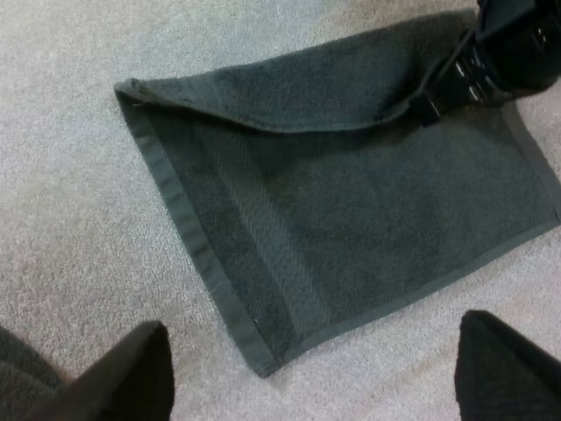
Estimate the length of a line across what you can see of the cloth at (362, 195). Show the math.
True size ≈ 21.5 cm
Opposite edges: (291, 55), (415, 300)
Size in pixels = √((415 - 291)² + (300 - 55)²) = 275 px
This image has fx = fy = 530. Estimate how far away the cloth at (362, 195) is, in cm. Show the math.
Distance = focal length × true size / size in pixels = 530 × 21.5 / 275 = 41.4 cm
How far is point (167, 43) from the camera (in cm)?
42.4
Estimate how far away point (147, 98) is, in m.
0.410
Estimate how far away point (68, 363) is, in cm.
37.4
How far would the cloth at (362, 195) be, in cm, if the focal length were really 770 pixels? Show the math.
Distance = focal length × true size / size in pixels = 770 × 21.5 / 275 = 60.2 cm
